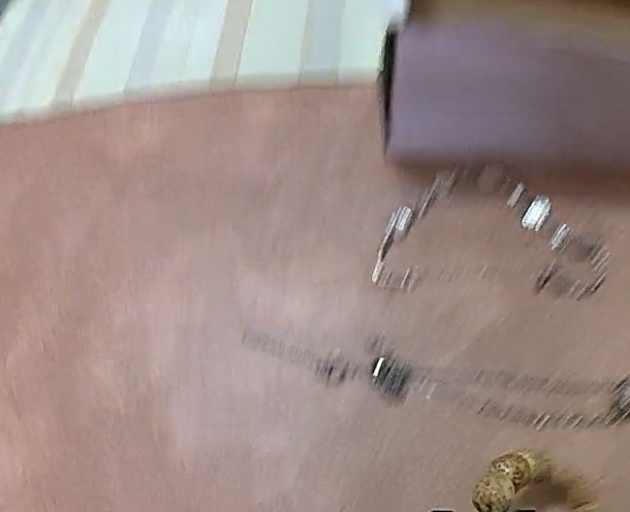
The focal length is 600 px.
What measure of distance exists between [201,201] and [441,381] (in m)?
0.119

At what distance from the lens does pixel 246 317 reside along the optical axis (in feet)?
0.707

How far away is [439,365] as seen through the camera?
0.201 metres

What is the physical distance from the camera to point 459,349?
203 millimetres

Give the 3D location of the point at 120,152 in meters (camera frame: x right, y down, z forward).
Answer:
(-0.088, -0.048, 0.255)

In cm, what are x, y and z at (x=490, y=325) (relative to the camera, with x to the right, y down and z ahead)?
(6.3, 2.4, 20.6)

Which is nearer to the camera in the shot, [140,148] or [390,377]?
[390,377]

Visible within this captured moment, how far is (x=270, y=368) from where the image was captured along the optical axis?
206 millimetres

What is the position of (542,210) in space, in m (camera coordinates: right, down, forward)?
(0.089, -0.020, 0.224)

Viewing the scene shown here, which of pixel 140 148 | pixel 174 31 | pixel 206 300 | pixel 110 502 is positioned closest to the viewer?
pixel 110 502

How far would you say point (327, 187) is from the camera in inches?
9.29

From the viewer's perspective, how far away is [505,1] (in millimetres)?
276

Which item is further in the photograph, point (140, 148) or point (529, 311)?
point (140, 148)

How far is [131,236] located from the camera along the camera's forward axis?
0.236m

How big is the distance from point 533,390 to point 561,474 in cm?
3.2

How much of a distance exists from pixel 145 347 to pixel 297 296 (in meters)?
0.060

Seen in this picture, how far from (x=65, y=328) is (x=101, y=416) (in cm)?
4.0

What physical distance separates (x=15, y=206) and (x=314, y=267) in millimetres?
146

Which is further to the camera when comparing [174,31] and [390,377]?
[174,31]

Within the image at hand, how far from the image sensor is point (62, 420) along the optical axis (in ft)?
0.676

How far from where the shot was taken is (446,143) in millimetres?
240

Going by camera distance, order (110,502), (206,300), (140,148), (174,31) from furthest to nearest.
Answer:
(174,31) → (140,148) → (206,300) → (110,502)

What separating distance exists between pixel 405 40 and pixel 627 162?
0.118 meters
